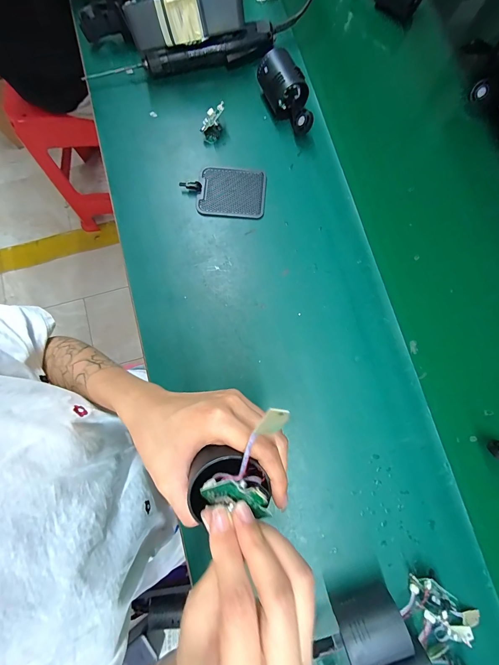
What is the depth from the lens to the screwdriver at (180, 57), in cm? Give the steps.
Opposite edges: (88, 81), (272, 26)
Real span across the view ≈ 29.2 cm
Span in pixels = sqrt((272 - 88)^2 + (81 - 26)^2) = 192 px
Focal length ≈ 290 px
Distance from the camera = focal length * real span / span in pixels = 290 * 29.2 / 192 = 44.1 cm
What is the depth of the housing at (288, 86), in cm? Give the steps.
Opposite edges: (270, 50), (302, 135)
Real span across the view ≈ 13.5 cm
Span in pixels = sqrt((302 - 270)^2 + (135 - 50)^2) = 91 px
Distance from the camera = focal length * real span / span in pixels = 290 * 13.5 / 91 = 43.0 cm
